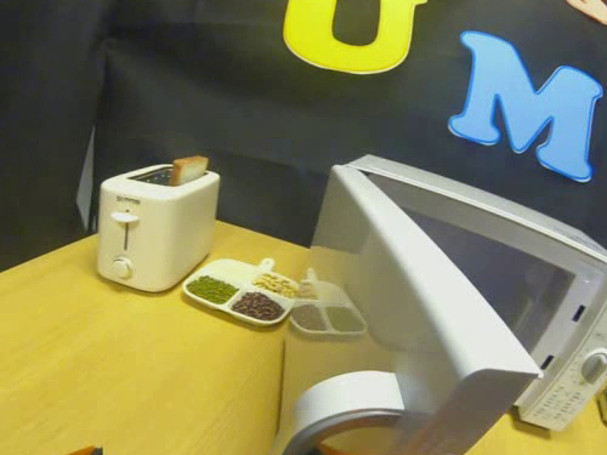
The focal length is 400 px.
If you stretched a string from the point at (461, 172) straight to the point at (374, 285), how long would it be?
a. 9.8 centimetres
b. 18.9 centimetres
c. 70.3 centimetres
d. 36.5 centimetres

c

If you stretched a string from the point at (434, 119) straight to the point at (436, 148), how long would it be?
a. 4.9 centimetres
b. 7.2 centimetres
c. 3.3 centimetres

b

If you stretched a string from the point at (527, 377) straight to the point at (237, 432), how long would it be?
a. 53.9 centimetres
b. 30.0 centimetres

b

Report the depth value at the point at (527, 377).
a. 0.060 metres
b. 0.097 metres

b

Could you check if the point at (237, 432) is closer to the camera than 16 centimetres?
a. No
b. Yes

a

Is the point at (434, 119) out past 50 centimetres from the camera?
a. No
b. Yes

b

